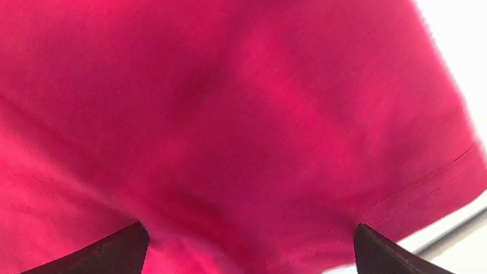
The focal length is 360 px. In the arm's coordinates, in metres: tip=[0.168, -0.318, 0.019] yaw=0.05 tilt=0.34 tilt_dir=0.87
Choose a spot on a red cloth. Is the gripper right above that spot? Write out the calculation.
Red cloth: at (257, 108)
Spot straight below the gripper: (247, 226)
Gap right in the image ~ 0.005 m
Gap up in the image ~ 0.052 m
Image right, in the arm's axes = (cos(yaw), sin(yaw)) = (cos(0.05), sin(0.05)) = (0.999, 0.050)
Image up, in the arm's axes = (-sin(yaw), cos(yaw)) = (-0.050, 0.999)
Move = gap right * image right + gap up * image up = 0.005 * (0.999, 0.050) + 0.052 * (-0.050, 0.999) = (0.002, 0.052) m
New position = tip + move = (0.168, -0.318) + (0.002, 0.052) = (0.170, -0.266) m
Distance to move = sqrt(0.002**2 + 0.052**2) = 0.052 m
Lined up (within 0.02 m)? 0.052 >= 0.02, so no
